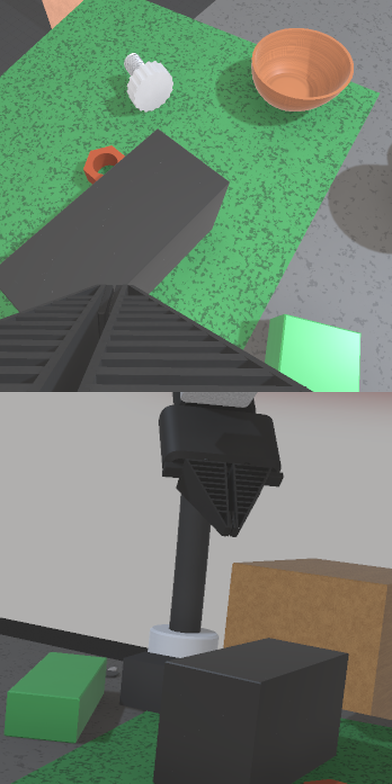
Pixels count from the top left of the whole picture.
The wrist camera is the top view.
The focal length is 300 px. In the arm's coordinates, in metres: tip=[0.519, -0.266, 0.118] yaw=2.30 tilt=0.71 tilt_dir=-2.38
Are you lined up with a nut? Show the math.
Nut: pixel (100, 161)
Going straight down, the gripper lands at: (144, 335)
Error right in the image ≈ -0.048 m
Error up in the image ≈ 0.169 m
Image right, in the arm's axes = (cos(yaw), sin(yaw)) = (cos(2.30), sin(2.30)) = (-0.666, 0.746)
Image up, in the arm's axes = (-sin(yaw), cos(yaw)) = (-0.746, -0.666)
Move = error right · image right + error up · image up = -0.048 · (-0.666, 0.746) + 0.169 · (-0.746, -0.666) = (-0.094, -0.148) m
New position = tip + move = (0.519, -0.266) + (-0.094, -0.148) = (0.425, -0.414) m
Length of the move = √((-0.094)² + (-0.148)²) = 0.175 m
Lined up (within 0.02 m)? 0.175 ≥ 0.02, so no
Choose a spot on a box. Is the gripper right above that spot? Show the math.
Box: pixel (120, 227)
Going straight down, the gripper lands at: (144, 335)
Error right in the image ≈ -0.013 m
Error up in the image ≈ 0.063 m
Image right, in the arm's axes = (cos(yaw), sin(yaw)) = (cos(2.30), sin(2.30)) = (-0.666, 0.746)
Image up, in the arm's axes = (-sin(yaw), cos(yaw)) = (-0.746, -0.666)
Move = error right · image right + error up · image up = -0.013 · (-0.666, 0.746) + 0.063 · (-0.746, -0.666) = (-0.038, -0.052) m
New position = tip + move = (0.519, -0.266) + (-0.038, -0.052) = (0.481, -0.318) m
Length of the move = √((-0.038)² + (-0.052)²) = 0.064 m
Lined up (within 0.02 m)? 0.064 ≥ 0.02, so no
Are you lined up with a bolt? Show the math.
Bolt: pixel (148, 82)
Going straight down, the gripper lands at: (144, 335)
Error right in the image ≈ 0.001 m
Error up in the image ≈ 0.242 m
Image right, in the arm's axes = (cos(yaw), sin(yaw)) = (cos(2.30), sin(2.30)) = (-0.666, 0.746)
Image up, in the arm's axes = (-sin(yaw), cos(yaw)) = (-0.746, -0.666)
Move = error right · image right + error up · image up = 0.001 · (-0.666, 0.746) + 0.242 · (-0.746, -0.666) = (-0.181, -0.160) m
New position = tip + move = (0.519, -0.266) + (-0.181, -0.160) = (0.338, -0.426) m
Length of the move = √((-0.181)² + (-0.160)²) = 0.242 m
Lined up (within 0.02 m)? 0.242 ≥ 0.02, so no
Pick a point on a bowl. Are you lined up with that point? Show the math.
Bowl: pixel (300, 69)
Going straight down, the gripper lands at: (144, 335)
Error right in the image ≈ 0.173 m
Error up in the image ≈ 0.293 m
Image right, in the arm's axes = (cos(yaw), sin(yaw)) = (cos(2.30), sin(2.30)) = (-0.666, 0.746)
Image up, in the arm's axes = (-sin(yaw), cos(yaw)) = (-0.746, -0.666)
Move = error right · image right + error up · image up = 0.173 · (-0.666, 0.746) + 0.293 · (-0.746, -0.666) = (-0.334, -0.066) m
New position = tip + move = (0.519, -0.266) + (-0.334, -0.066) = (0.185, -0.332) m
Length of the move = √((-0.334)² + (-0.066)²) = 0.340 m
Lined up (within 0.02 m)? 0.340 ≥ 0.02, so no
